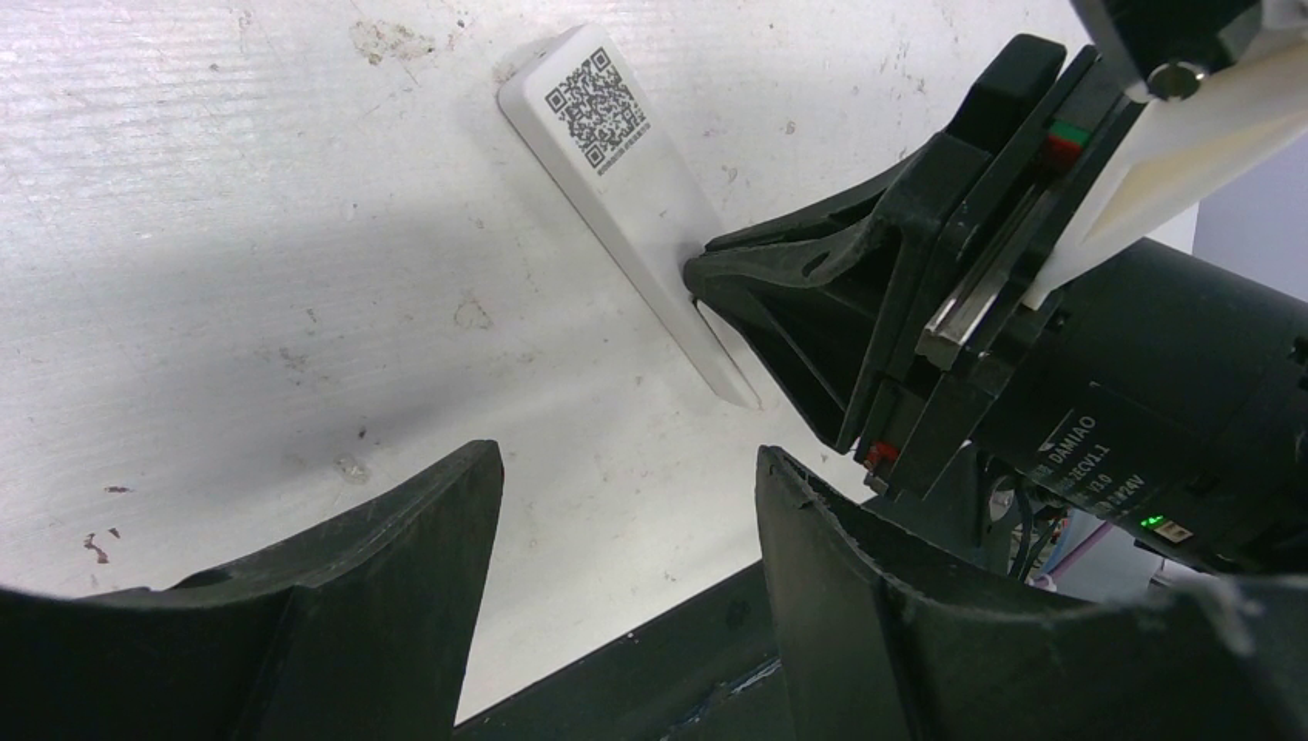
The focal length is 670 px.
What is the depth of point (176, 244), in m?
0.17
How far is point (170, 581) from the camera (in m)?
0.18
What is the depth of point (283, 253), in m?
0.18
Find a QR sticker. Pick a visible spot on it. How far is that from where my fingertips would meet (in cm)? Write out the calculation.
Where the fingertips would meet: pixel (627, 454), depth ≈ 14.9 cm
QR sticker: pixel (593, 104), depth ≈ 19.9 cm
Ahead = object depth - fingertip depth = 19.9 - 14.9 = 5.0 cm
Right of the fingertips ≈ -1.2 cm
Down from the fingertips ≈ -9.9 cm
Total distance = √(ahead² + right² + down²) = √(5.0² + (-1.2)² + (-9.9)²) = 11.2 cm
